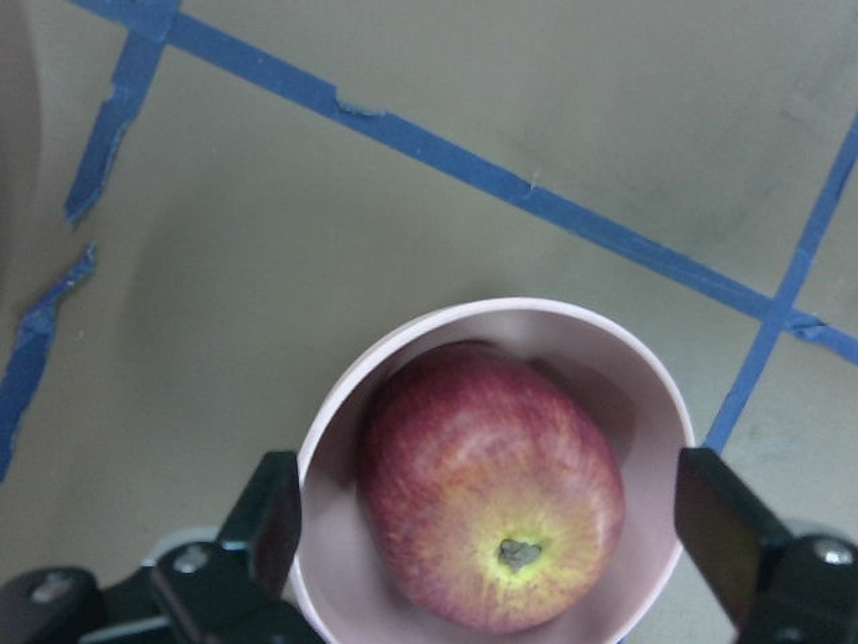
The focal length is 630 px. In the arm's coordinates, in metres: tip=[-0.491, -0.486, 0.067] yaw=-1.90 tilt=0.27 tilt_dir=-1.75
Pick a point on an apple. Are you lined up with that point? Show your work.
Apple: at (489, 486)
Spot straight below the gripper: (482, 468)
Gap right in the image ~ 0.002 m
Gap up in the image ~ -0.005 m
Image right, in the arm's axes = (cos(yaw), sin(yaw)) = (cos(-1.90), sin(-1.90)) = (-0.323, -0.946)
Image up, in the arm's axes = (-sin(yaw), cos(yaw)) = (0.946, -0.323)
Move = gap right * image right + gap up * image up = 0.002 * (-0.323, -0.946) + (-0.005) * (0.946, -0.323) = (-0.005, 0.000) m
Goal = tip + move = (-0.491, -0.486) + (-0.005, 0.000) = (-0.496, -0.486) m
Distance to move = sqrt((-0.005)**2 + 0.000**2) = 0.005 m
Lined up (within 0.02 m)? 0.005 < 0.02, so yes
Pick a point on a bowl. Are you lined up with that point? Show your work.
Bowl: at (346, 596)
Spot straight below the gripper: (482, 468)
Gap right in the image ~ -0.035 m
Gap up in the image ~ -0.047 m
Image right, in the arm's axes = (cos(yaw), sin(yaw)) = (cos(-1.90), sin(-1.90)) = (-0.323, -0.946)
Image up, in the arm's axes = (-sin(yaw), cos(yaw)) = (0.946, -0.323)
Move = gap right * image right + gap up * image up = -0.035 * (-0.323, -0.946) + (-0.047) * (0.946, -0.323) = (-0.033, 0.048) m
Goal = tip + move = (-0.491, -0.486) + (-0.033, 0.048) = (-0.524, -0.438) m
Distance to move = sqrt((-0.033)**2 + 0.048**2) = 0.058 m
Lined up (within 0.02 m)? 0.058 >= 0.02, so no
